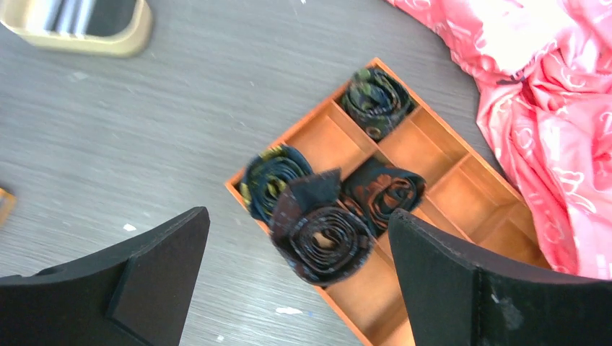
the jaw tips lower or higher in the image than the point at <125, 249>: higher
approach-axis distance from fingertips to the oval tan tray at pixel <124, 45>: 33.9 centimetres
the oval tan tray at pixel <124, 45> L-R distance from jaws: 24.5 centimetres left
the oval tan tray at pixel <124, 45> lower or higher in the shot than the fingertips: higher
